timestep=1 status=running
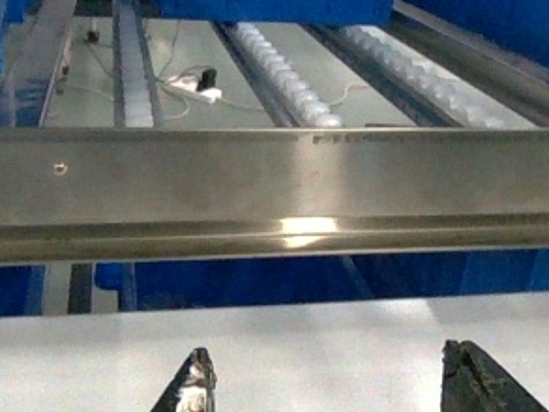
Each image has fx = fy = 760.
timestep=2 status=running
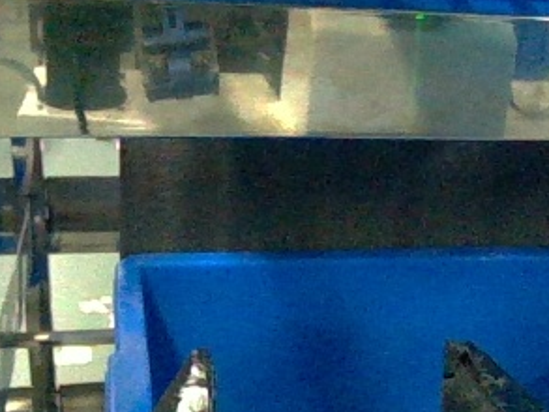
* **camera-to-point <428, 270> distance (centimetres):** 55.5
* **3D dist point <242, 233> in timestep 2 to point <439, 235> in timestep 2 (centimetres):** 14.9
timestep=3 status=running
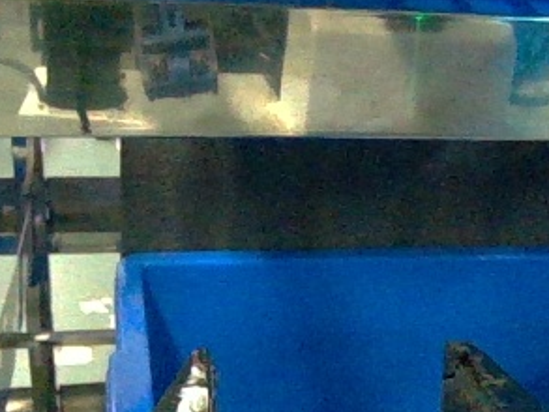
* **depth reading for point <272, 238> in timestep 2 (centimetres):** 53.8
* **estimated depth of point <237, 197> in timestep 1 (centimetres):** 51.6
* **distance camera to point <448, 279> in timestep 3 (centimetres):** 56.4
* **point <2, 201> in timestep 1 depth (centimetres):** 47.8
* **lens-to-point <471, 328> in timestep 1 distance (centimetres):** 62.7
